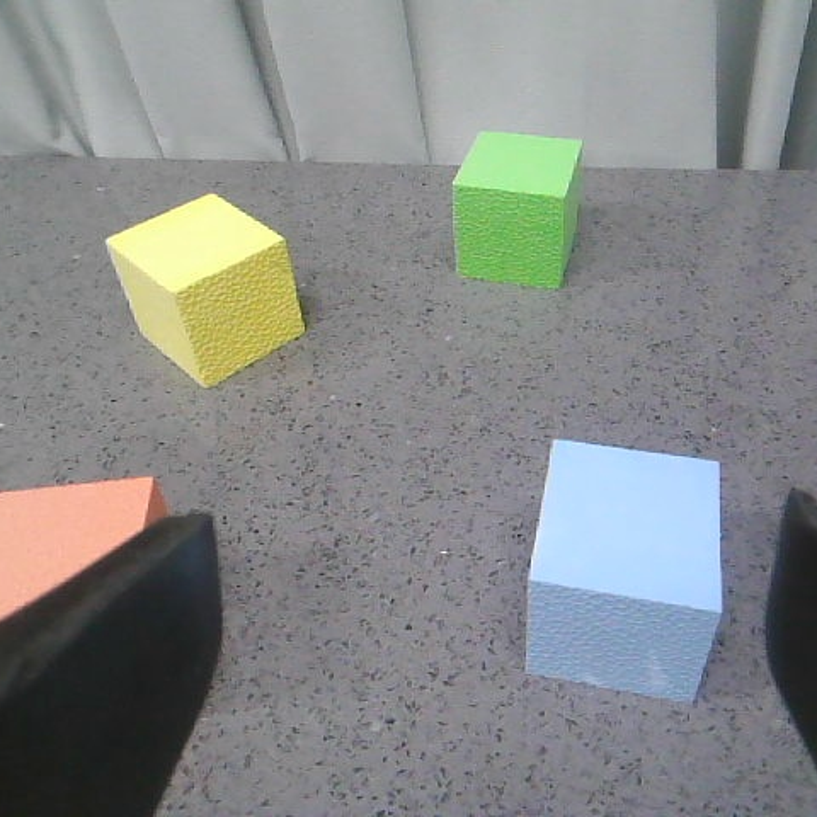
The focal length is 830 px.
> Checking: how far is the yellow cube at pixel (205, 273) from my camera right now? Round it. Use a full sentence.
From the viewpoint of this photo, the yellow cube at pixel (205, 273) is 15 in away.
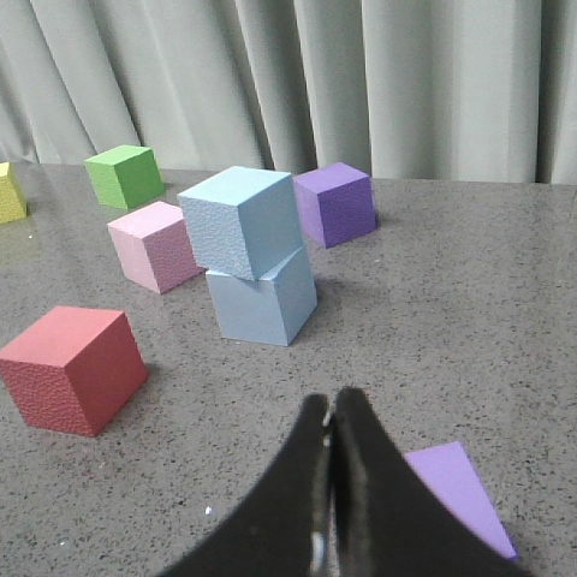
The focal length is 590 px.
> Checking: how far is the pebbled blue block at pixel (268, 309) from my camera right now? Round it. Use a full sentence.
From the viewpoint of this photo, the pebbled blue block at pixel (268, 309) is 17 in away.
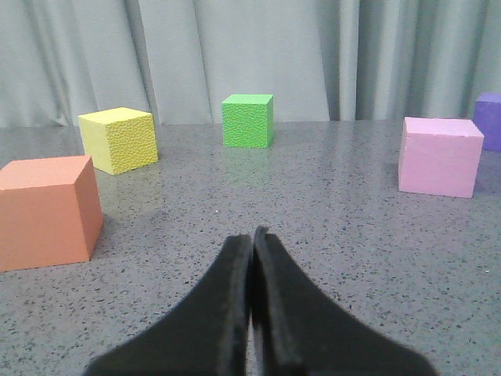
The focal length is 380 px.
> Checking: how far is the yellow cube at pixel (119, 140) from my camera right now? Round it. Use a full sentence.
From the viewpoint of this photo, the yellow cube at pixel (119, 140) is 17 in away.
